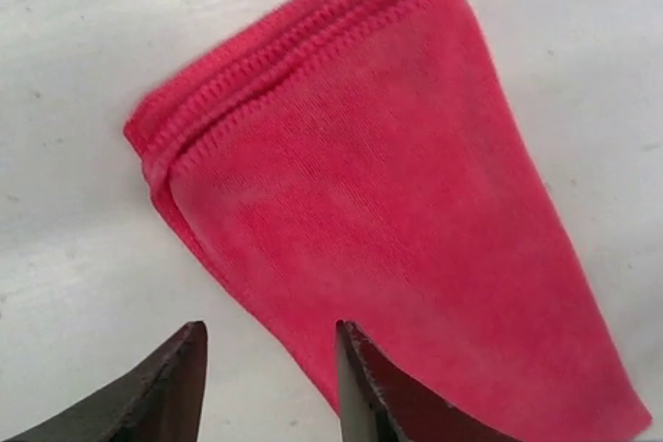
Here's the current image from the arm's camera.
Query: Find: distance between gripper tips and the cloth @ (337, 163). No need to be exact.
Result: 10 cm
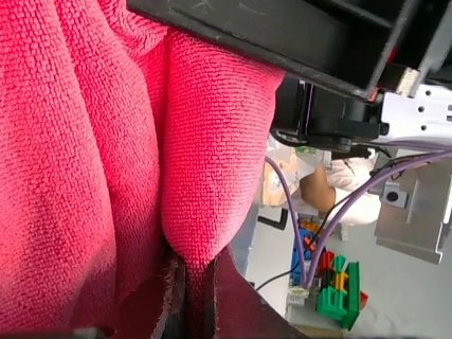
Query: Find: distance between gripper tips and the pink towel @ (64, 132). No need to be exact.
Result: 7 cm
